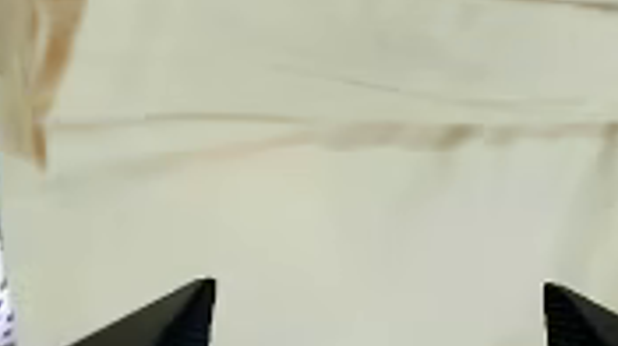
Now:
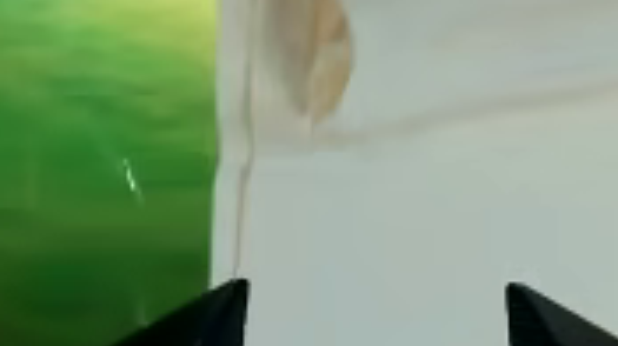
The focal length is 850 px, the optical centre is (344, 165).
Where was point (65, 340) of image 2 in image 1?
out of view
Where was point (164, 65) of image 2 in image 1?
out of view
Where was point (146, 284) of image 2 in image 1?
out of view
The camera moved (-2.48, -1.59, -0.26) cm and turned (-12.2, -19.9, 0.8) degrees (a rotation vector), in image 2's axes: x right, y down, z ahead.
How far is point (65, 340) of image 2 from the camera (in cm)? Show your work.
Match in image 1: out of view, so can't triangulate
Estimated depth ~ 28.1 cm
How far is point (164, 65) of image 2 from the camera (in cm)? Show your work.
Match in image 1: out of view, so can't triangulate
Estimated depth ~ 25.0 cm
